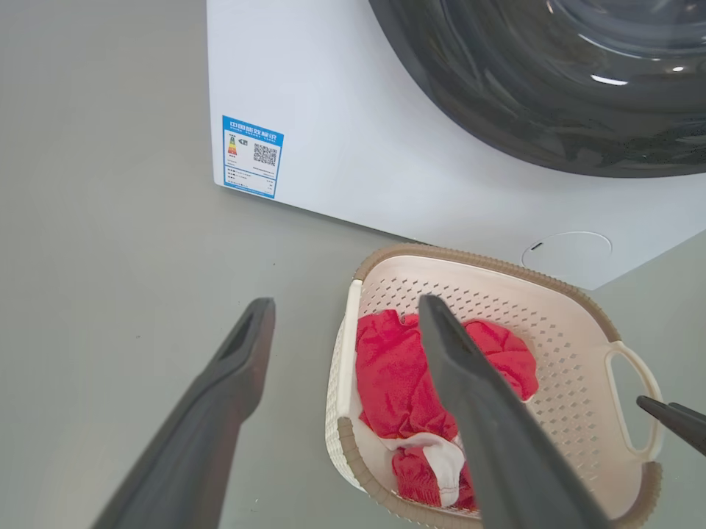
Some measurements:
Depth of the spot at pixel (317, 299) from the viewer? I'd say 18.2 in.
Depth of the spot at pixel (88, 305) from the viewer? I'd say 15.1 in.
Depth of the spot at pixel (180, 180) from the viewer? I'd say 19.5 in.
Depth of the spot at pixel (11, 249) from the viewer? I'd say 15.5 in.
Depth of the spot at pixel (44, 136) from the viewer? I'd say 18.5 in.
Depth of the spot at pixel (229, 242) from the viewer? I'd say 18.5 in.
